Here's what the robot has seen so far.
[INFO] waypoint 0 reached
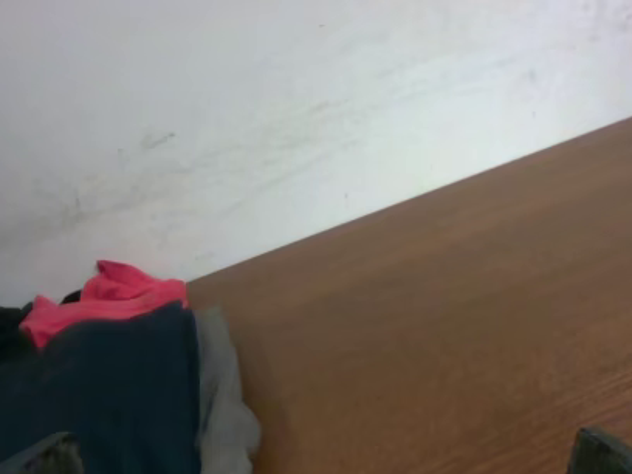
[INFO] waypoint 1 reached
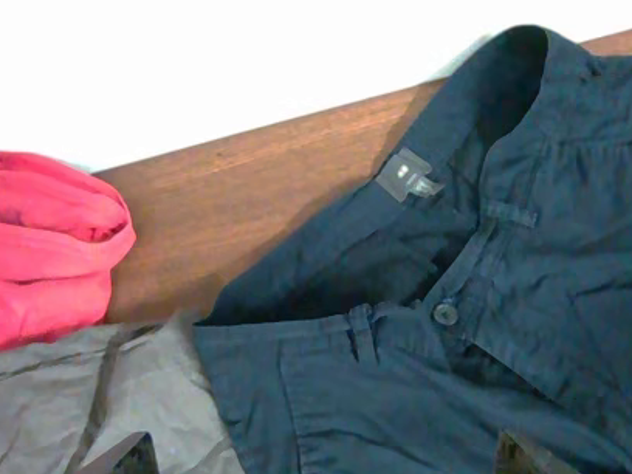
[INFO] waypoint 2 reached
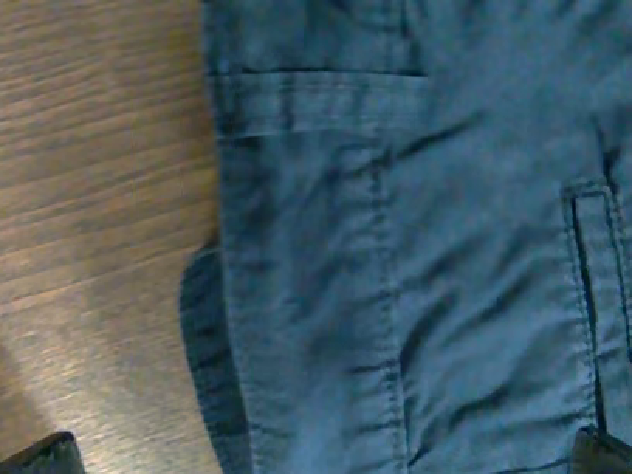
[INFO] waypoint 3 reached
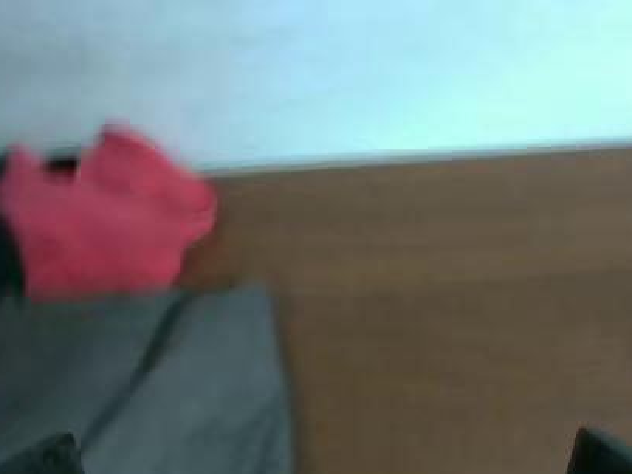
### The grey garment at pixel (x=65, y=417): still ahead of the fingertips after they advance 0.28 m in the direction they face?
no

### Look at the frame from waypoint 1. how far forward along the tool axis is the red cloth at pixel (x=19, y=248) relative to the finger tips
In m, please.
0.292

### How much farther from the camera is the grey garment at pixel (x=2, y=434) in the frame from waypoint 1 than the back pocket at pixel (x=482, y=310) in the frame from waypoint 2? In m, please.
0.159

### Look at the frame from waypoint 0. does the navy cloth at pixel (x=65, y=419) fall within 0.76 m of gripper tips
yes

